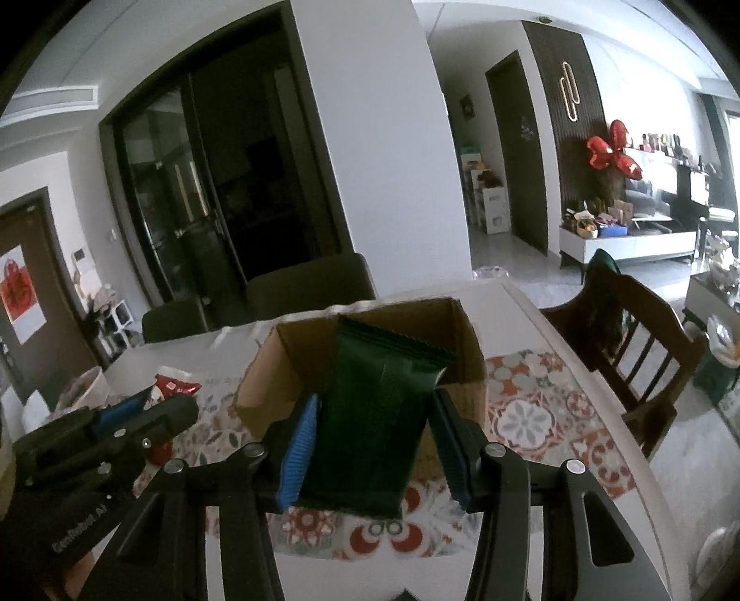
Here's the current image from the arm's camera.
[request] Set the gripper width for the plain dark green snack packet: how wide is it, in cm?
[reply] 4.0
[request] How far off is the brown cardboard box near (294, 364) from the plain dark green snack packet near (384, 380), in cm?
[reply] 29.1
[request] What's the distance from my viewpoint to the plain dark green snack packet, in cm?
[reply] 11.4
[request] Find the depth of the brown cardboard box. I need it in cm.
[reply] 37.9
